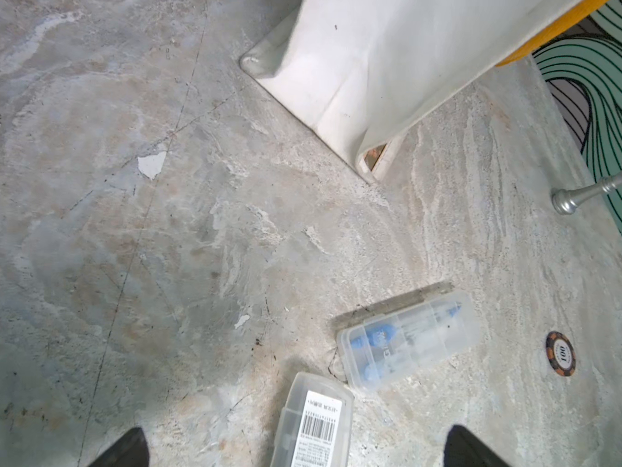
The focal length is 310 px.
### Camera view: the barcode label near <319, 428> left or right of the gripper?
right

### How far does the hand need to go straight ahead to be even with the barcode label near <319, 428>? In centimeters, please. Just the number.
5.9

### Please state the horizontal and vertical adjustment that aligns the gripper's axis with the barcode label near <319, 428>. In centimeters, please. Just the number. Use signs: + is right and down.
[1.3, 7.7]

